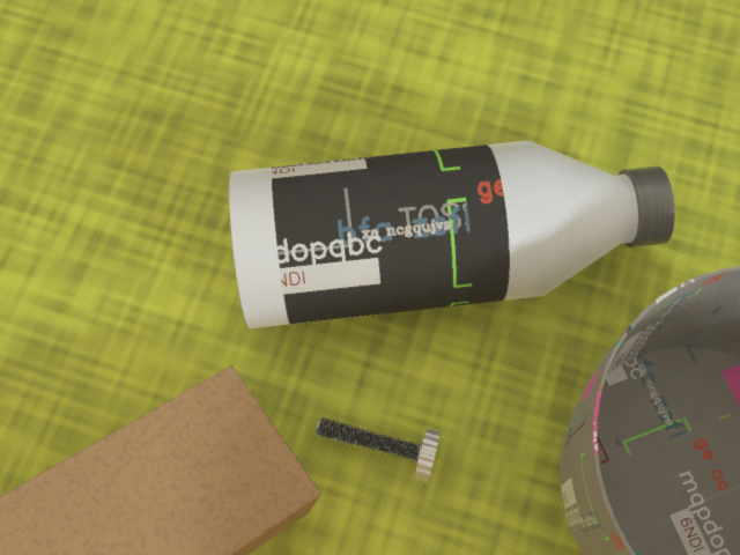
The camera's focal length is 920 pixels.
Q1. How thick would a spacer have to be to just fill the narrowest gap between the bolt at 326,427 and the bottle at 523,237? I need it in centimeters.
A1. 3.5

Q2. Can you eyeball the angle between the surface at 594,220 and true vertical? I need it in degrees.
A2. 50

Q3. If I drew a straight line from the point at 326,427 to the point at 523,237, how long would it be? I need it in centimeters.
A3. 10.0

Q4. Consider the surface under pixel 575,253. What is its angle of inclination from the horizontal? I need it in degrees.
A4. 61

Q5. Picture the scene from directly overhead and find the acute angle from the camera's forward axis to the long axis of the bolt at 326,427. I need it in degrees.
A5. 74

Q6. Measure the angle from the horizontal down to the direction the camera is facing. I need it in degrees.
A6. 71

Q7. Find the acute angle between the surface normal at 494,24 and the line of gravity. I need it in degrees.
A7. 0

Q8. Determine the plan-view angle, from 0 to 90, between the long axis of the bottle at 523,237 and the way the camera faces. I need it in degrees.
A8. 84

